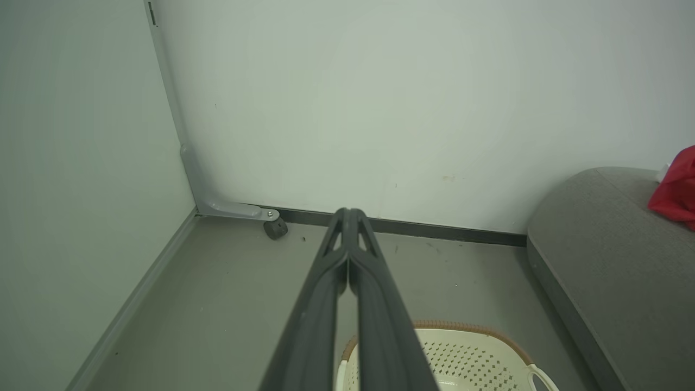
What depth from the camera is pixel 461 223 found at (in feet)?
2.484

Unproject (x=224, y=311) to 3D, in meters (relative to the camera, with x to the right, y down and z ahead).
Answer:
(-0.259, 0.220, 0.549)

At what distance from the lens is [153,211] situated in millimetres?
521

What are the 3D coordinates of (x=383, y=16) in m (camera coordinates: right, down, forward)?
(0.064, -0.343, 0.467)

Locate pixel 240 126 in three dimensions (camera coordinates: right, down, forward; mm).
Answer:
(-245, -185, 601)

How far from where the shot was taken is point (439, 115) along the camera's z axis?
1.874 ft

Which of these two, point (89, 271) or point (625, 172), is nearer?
point (89, 271)

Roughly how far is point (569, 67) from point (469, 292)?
0.530 metres

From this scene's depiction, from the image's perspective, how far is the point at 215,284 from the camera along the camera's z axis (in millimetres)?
595

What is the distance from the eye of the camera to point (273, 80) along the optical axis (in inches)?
21.25

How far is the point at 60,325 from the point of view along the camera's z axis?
0.346m

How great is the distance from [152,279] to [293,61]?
532mm

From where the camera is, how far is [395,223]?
76.2cm

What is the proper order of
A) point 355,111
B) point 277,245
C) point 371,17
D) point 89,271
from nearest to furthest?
point 89,271 < point 371,17 < point 355,111 < point 277,245

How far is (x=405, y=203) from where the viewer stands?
72.1 cm

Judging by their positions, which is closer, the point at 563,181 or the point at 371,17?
the point at 371,17

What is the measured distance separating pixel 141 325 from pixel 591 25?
1025 mm

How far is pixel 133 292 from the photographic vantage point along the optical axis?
0.487 metres

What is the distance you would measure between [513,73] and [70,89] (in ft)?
2.394

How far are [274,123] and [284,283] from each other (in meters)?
0.369

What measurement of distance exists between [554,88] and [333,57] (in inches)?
17.84

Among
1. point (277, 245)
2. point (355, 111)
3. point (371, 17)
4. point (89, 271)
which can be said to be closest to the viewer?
point (89, 271)
